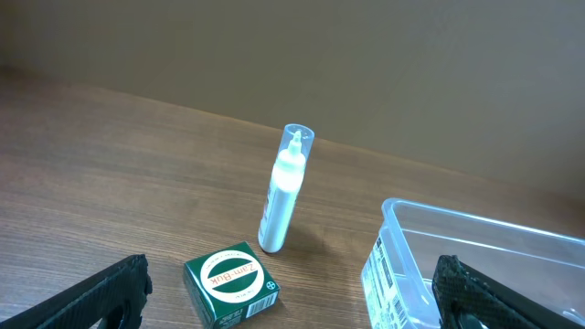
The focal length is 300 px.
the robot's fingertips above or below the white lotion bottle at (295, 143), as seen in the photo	below
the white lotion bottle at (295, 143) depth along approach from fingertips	0.19 meters
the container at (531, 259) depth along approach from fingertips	0.17 meters
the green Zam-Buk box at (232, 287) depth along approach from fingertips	0.11 meters
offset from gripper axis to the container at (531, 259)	0.26 meters right, then 0.16 meters down
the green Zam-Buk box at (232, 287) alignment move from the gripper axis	0.05 meters left, then 0.13 meters down
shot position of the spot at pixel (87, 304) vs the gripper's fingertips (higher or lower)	lower
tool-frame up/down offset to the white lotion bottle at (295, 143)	0.03 meters down
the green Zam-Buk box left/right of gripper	left
